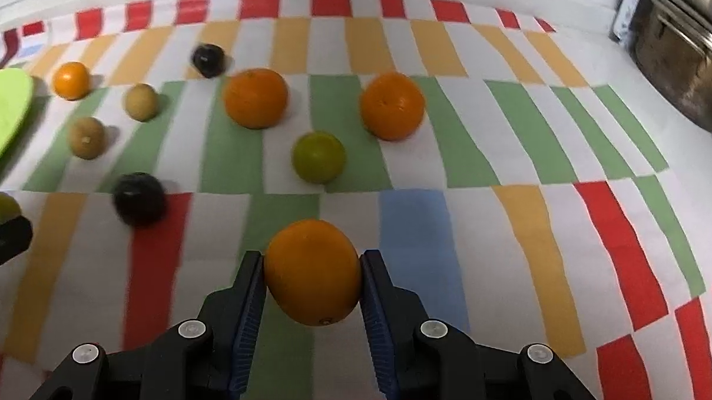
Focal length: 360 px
Q1. How wide must the gripper open to fit around the green fruit located at column 318, row 157? A rough figure will do. Answer in a sentence.
A1. The real width of the green fruit located at column 318, row 157 is roughly 0.03 meters.

Q2. Could you tell me whether the orange located at column 314, row 270 would fit into a gap 0.05 meters wide? True or false?
A2. true

Q3. Guess how far the green fruit located at column 318, row 157 is from the lens. A rough figure will do. Answer in a sentence.
A3. From the viewpoint of this photo, the green fruit located at column 318, row 157 is 0.19 meters away.

Q4. Give me the direct distance from the striped cloth located at column 542, row 142 to the orange located at column 314, row 270. A rough figure will do. Answer in a sentence.
A4. The Euclidean distance from the striped cloth located at column 542, row 142 to the orange located at column 314, row 270 measures 0.22 meters.

